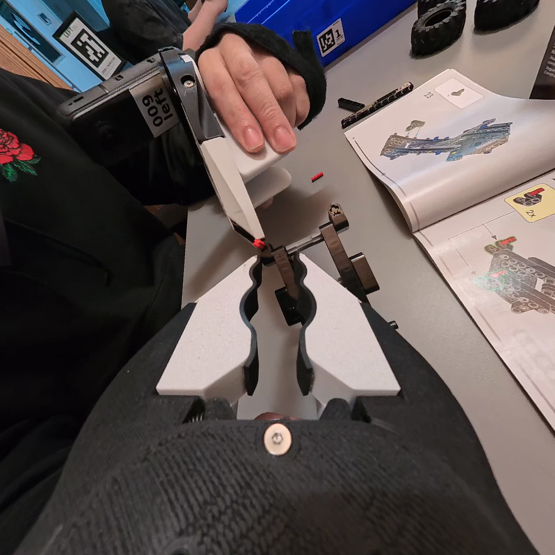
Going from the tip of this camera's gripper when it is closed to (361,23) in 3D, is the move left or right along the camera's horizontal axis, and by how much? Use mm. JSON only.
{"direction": "right", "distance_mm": 133}

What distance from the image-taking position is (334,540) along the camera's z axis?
38 millimetres

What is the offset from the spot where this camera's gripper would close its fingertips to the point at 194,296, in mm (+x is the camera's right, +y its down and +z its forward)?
(-113, 40, 164)

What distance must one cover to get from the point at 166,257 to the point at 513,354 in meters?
0.407

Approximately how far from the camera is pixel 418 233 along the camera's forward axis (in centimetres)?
20.0

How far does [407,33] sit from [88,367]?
1.972ft

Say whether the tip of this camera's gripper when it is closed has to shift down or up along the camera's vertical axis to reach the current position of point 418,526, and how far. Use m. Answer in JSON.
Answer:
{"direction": "down", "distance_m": 0.056}

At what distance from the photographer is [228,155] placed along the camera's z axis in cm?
14.1

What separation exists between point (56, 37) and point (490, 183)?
6.992 ft

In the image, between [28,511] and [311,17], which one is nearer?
[28,511]

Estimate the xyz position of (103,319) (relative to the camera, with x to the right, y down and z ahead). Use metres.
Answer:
(-0.201, 0.049, 0.269)

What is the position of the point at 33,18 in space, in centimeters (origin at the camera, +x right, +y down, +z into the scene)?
(-317.7, -337.3, 303.4)

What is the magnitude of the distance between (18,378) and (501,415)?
0.371 m

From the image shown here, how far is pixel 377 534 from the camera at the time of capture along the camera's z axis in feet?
0.125

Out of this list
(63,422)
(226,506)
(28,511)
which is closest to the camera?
(226,506)

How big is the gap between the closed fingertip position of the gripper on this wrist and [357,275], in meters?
0.051

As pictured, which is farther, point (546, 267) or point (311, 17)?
point (311, 17)

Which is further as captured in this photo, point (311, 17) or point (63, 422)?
point (311, 17)

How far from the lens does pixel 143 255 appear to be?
14.09 inches

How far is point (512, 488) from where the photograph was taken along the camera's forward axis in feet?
0.402

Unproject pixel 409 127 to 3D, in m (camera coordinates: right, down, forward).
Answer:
(0.147, -0.167, 0.259)

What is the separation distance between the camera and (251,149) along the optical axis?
0.148 metres

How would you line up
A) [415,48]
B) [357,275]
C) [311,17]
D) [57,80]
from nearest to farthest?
[357,275]
[415,48]
[311,17]
[57,80]

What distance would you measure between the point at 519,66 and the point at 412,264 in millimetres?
230

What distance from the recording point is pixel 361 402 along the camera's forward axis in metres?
0.061

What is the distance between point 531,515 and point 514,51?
385mm

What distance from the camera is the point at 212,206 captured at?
1.289 ft
